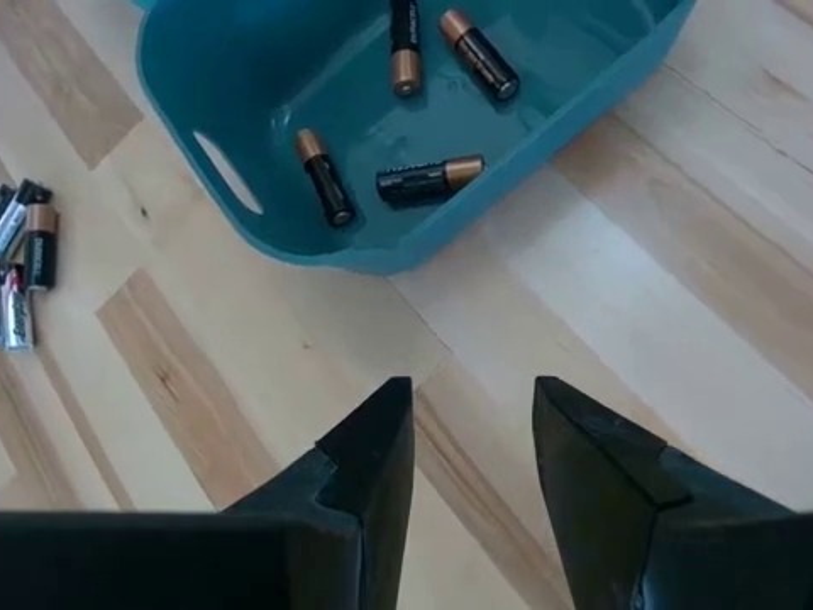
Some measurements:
### Should someone push the black-and-copper battery @ [339, 212] rightward, as the camera sees it, to bring it within the gripper's reach?
yes

### If this photo were rotated a quarter turn counterclockwise, would the silver battery @ [16, 322] end up below or above the black-and-copper battery @ [339, 212]?
below

### Sweeping your gaze down the frame from its upper edge, which would you notice first, the black-and-copper battery @ [339, 212] or the silver battery @ [16, 322]?
the black-and-copper battery

### To get closer to the silver battery @ [16, 322], which way should the gripper slide sideways in the camera's view, right or left?
left

